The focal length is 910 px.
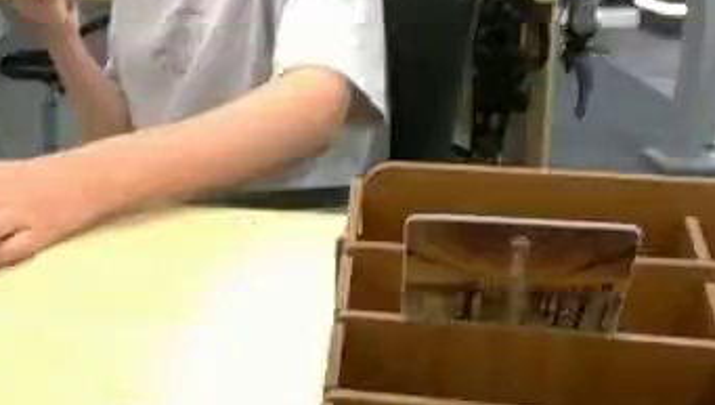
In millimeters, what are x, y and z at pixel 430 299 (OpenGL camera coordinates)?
(16, -22, -225)

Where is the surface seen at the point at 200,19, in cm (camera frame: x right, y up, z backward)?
(-15.0, 17.3, -84.4)

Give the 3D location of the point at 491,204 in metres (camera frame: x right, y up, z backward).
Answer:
(0.037, 0.000, -0.265)

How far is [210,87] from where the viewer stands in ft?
2.780

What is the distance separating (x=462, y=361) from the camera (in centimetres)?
23.1

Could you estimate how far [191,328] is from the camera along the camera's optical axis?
44.0 centimetres

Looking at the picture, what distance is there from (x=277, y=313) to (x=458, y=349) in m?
0.240

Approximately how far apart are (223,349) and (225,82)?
18.11 inches

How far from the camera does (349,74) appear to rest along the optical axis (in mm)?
704

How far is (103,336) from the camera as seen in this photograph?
1.407 ft

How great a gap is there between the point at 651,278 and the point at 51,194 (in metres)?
0.388

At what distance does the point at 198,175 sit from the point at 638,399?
1.385 feet

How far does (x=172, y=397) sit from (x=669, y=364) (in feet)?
0.722

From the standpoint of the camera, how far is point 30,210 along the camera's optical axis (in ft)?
1.702

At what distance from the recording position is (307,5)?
2.424 feet

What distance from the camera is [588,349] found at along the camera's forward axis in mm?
228

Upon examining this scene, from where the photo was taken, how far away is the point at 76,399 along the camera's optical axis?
376 millimetres

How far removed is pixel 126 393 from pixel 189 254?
5.87 inches
